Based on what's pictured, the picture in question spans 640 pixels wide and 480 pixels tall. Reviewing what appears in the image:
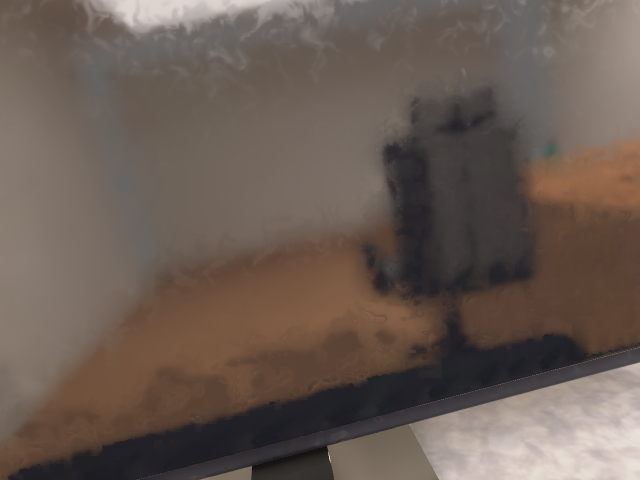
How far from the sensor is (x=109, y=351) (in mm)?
533

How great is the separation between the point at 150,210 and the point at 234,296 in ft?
0.515

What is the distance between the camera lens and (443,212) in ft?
1.827

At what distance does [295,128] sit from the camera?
1.677ft

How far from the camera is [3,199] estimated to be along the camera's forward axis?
48.3 cm

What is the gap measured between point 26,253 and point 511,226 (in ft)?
2.150

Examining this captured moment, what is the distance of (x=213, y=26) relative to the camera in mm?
478

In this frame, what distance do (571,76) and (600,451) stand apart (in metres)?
0.592

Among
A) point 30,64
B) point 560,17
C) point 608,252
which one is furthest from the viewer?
point 608,252

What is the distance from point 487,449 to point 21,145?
0.843 m

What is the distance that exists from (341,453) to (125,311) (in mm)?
457

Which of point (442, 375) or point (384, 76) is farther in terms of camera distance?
point (442, 375)

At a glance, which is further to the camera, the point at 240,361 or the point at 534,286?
the point at 534,286

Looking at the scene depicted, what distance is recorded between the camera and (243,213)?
522mm

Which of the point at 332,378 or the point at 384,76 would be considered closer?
the point at 384,76

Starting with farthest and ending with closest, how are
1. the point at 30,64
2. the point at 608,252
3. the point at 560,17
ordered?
the point at 608,252 > the point at 560,17 > the point at 30,64

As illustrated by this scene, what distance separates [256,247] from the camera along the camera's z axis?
20.97 inches

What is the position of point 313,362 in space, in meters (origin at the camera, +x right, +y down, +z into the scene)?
(-0.009, 0.178, 0.573)

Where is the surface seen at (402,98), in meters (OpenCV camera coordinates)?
(0.109, -0.187, 0.522)

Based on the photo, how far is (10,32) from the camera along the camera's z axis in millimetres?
453

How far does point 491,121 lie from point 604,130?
0.174 m

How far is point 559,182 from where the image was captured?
0.571 m

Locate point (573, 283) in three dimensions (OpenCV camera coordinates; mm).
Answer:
(389, 67, 604)
